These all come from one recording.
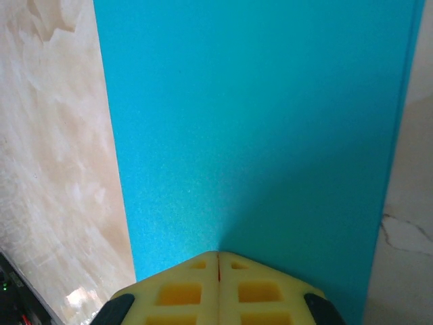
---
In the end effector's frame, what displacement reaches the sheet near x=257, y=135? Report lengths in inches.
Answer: right by 0.4 inches, up by 1.9 inches, back by 0.1 inches
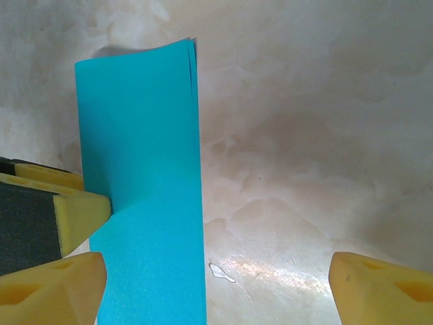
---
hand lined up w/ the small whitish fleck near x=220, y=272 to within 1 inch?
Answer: no
